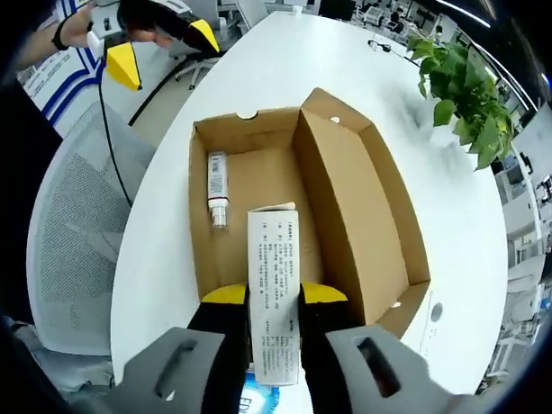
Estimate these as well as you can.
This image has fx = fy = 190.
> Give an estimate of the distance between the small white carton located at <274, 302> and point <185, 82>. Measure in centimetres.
216.3
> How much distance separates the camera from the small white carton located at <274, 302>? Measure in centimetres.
9.4
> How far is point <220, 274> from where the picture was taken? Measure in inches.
9.3
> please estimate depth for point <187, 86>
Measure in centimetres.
146.4
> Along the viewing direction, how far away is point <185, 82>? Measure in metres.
1.496
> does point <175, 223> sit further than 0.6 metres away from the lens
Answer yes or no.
no
